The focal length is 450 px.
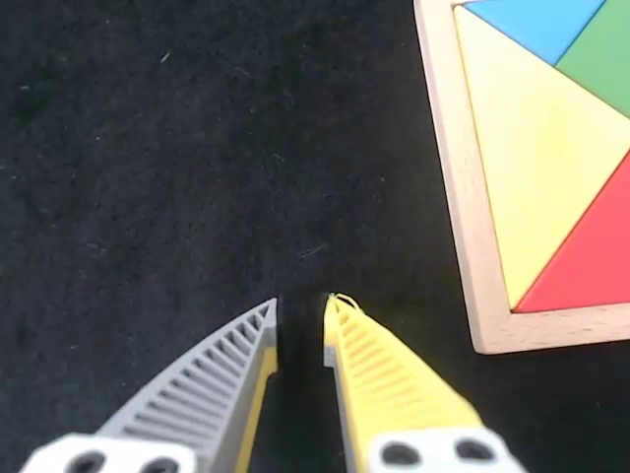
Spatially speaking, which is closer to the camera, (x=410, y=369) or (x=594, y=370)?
(x=410, y=369)

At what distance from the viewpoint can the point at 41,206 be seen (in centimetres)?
14.5

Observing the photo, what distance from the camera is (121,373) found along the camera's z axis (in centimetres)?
13.6

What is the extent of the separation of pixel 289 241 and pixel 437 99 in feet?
0.219

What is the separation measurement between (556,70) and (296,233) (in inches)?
3.95

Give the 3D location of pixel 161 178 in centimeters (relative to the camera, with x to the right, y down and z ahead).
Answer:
(-4.6, -1.7, 14.5)

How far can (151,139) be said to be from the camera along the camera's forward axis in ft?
0.483

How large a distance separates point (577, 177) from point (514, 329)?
5.2 cm

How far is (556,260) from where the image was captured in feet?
0.453

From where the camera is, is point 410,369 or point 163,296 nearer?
point 410,369

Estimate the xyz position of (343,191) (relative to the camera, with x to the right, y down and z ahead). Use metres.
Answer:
(0.013, -0.013, 0.144)

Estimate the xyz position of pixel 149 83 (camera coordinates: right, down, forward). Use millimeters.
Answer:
(-52, -49, 150)

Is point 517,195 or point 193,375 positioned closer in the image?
point 193,375

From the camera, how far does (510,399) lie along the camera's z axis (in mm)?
131

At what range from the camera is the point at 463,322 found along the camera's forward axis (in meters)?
0.138

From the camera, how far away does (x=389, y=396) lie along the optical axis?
88 mm

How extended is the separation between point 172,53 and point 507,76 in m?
0.111

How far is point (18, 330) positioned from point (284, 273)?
0.084 meters

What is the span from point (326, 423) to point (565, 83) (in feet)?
0.432

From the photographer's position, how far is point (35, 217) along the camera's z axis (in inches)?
5.67

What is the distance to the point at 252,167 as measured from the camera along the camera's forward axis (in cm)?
14.6
